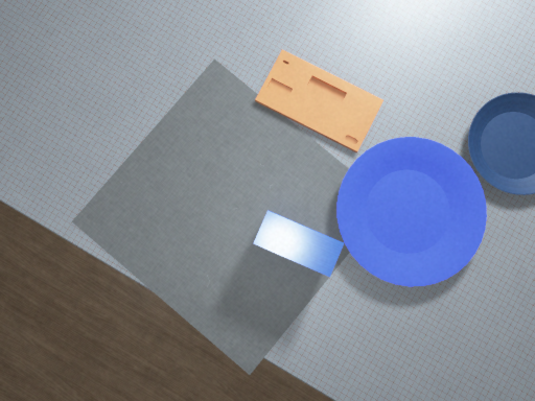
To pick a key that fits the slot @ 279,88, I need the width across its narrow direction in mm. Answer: about 20 millimetres
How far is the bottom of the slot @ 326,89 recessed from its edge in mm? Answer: about 7 millimetres
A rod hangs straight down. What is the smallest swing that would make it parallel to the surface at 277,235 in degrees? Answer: about 90 degrees
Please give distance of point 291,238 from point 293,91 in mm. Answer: about 253 millimetres
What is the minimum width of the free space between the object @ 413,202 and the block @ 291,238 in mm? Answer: about 10 millimetres
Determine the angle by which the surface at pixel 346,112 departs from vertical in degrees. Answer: about 90 degrees
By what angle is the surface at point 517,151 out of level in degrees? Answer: about 0 degrees
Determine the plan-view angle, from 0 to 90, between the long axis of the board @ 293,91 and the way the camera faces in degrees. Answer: about 66 degrees
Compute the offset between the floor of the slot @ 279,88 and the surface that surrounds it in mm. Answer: about 4 millimetres
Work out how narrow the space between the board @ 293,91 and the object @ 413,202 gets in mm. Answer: about 17 millimetres
